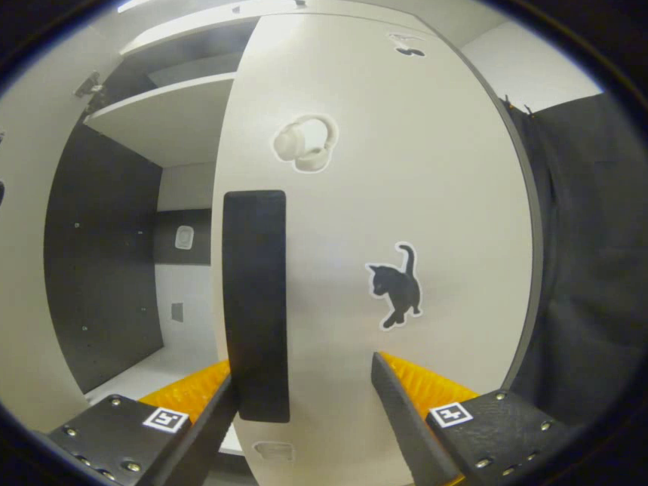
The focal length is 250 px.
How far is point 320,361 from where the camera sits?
0.136m

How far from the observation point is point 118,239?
280 mm

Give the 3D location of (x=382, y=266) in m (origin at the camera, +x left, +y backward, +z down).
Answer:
(-0.036, -0.142, 0.015)

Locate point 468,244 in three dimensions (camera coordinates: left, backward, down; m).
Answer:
(-0.103, -0.150, -0.001)

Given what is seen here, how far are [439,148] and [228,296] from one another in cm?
17.7

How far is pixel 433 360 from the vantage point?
143 mm

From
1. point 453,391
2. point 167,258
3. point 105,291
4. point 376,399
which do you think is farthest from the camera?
point 167,258

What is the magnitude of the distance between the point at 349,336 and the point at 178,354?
409 millimetres

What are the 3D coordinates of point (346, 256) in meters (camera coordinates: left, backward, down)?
(-0.013, -0.141, 0.009)

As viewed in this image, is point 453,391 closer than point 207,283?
Yes

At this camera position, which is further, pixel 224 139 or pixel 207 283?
pixel 207 283

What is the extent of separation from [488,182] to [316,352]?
0.631 feet

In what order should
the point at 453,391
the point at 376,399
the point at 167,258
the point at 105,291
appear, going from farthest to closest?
1. the point at 167,258
2. the point at 105,291
3. the point at 376,399
4. the point at 453,391

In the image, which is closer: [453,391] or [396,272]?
[453,391]

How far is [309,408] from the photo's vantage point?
0.133 meters

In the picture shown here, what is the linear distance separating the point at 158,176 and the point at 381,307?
49.4 centimetres

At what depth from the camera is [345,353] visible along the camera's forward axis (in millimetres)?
137

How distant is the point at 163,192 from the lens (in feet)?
1.328

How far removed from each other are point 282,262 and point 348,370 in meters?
0.096

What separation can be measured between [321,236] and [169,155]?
0.399 meters

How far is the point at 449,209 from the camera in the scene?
14.9 cm

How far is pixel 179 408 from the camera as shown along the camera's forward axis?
6.5 centimetres

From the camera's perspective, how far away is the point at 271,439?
12.8 cm
